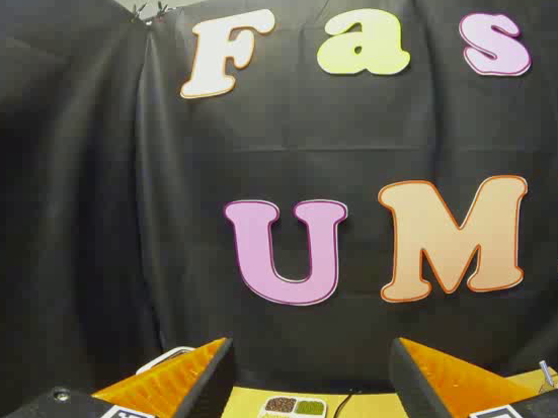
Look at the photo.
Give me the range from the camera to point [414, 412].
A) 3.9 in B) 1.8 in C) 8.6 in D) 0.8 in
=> A) 3.9 in
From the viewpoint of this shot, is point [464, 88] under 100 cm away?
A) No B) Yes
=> B) Yes
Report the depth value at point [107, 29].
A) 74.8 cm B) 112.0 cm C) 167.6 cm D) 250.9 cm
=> A) 74.8 cm
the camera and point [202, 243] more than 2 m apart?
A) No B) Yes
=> A) No
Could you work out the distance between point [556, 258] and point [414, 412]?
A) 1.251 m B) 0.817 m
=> B) 0.817 m
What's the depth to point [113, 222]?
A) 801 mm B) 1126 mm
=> A) 801 mm
